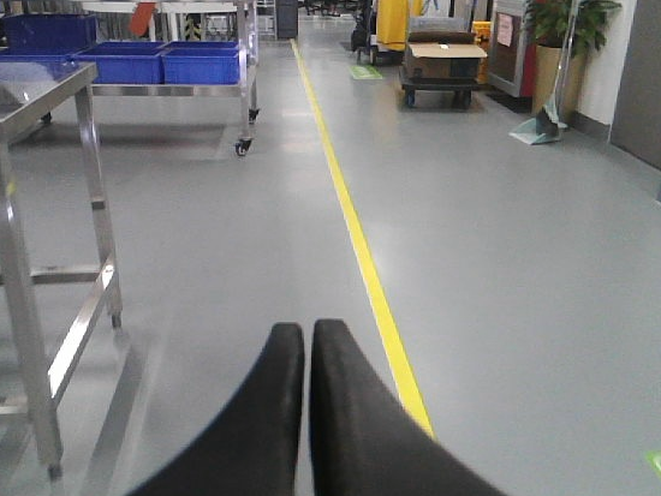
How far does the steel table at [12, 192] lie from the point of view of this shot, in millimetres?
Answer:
It's about 1032 millimetres away.
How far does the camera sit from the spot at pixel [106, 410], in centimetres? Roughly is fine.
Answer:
Roughly 149 centimetres from the viewpoint.
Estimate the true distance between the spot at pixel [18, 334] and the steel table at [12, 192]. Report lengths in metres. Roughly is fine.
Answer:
The distance is about 0.28 metres.
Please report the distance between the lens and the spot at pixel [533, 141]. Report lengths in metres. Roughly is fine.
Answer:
Around 3.68 metres.
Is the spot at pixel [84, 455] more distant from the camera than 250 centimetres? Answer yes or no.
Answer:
No.
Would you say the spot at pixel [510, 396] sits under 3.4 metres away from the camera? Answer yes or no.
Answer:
Yes.
